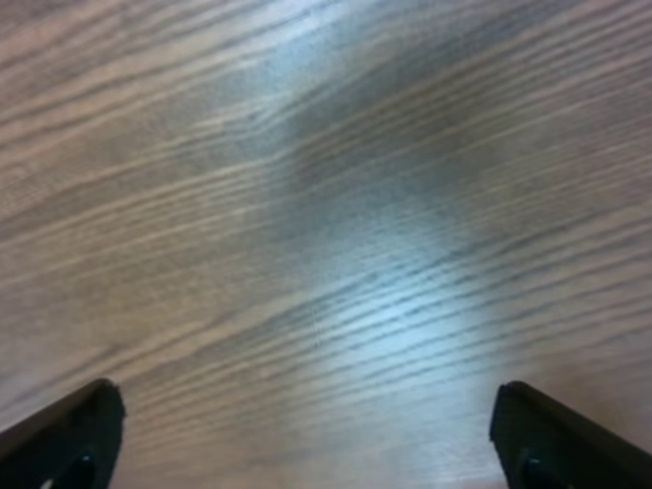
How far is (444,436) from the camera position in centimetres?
26.0

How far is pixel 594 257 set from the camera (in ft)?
0.66

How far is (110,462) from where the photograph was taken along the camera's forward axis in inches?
3.47

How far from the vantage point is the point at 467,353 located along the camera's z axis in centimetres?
23.3

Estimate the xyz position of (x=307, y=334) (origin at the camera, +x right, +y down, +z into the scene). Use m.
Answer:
(-0.010, 0.049, 0.238)

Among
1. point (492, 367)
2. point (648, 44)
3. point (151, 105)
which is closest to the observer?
point (648, 44)

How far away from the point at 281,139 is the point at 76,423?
0.14 m

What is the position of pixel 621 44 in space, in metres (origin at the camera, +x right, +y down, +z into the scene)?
(0.108, -0.074, 0.164)

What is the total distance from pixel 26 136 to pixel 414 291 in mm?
203

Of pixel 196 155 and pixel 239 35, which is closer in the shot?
pixel 239 35

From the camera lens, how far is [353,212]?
205mm

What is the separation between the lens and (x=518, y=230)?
0.657ft

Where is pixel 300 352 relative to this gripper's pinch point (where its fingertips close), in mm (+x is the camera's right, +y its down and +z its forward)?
(-10, 25, 149)

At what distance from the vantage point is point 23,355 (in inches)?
10.60

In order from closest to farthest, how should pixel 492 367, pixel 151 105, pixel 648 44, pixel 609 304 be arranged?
1. pixel 648 44
2. pixel 151 105
3. pixel 609 304
4. pixel 492 367

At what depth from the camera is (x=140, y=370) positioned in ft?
0.86

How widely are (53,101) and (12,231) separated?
81 mm

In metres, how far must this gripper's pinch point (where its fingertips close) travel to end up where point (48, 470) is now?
0.05

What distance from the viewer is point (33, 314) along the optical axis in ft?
0.83

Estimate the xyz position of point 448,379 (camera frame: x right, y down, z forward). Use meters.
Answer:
(0.066, 0.073, 0.242)

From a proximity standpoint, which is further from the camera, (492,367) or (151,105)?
(492,367)

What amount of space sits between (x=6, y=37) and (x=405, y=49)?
0.17 m

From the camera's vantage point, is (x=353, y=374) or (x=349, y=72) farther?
(x=353, y=374)

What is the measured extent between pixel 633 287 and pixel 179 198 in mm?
216

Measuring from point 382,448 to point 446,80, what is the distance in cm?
21.3

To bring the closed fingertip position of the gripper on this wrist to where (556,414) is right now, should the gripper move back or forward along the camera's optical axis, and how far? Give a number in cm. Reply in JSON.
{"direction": "back", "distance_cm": 1.9}

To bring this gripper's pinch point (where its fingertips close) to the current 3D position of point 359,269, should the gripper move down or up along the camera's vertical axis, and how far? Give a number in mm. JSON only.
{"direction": "up", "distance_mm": 22}
